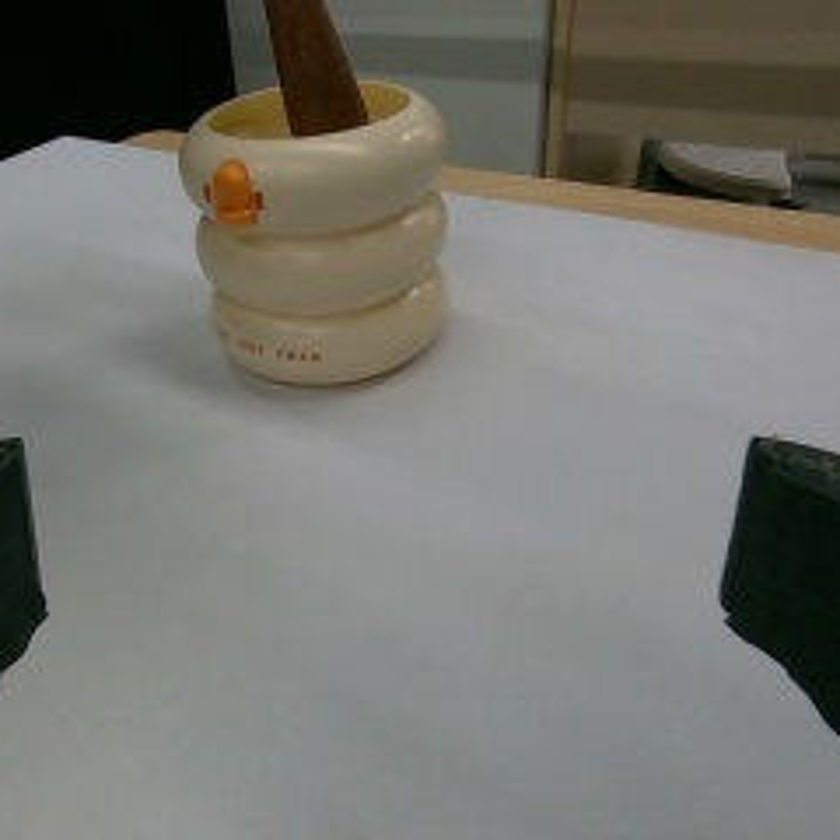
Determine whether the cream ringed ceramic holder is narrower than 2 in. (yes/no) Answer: no
